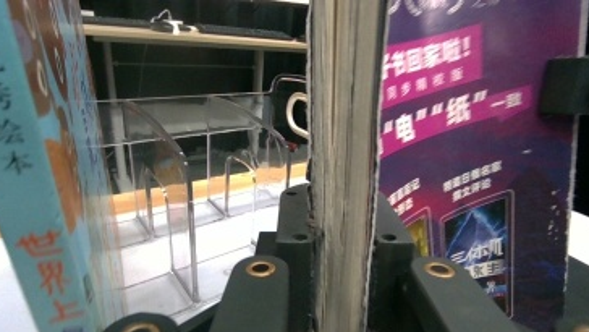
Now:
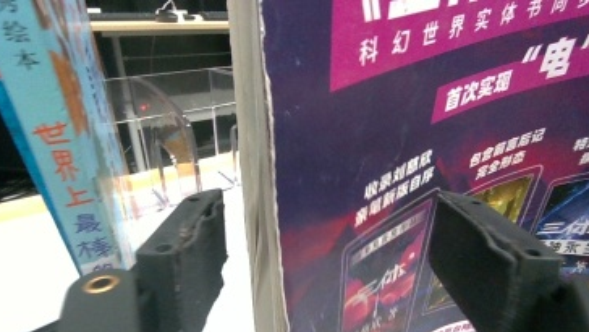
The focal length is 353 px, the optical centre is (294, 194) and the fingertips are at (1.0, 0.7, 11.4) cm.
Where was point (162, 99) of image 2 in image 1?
[157, 129]
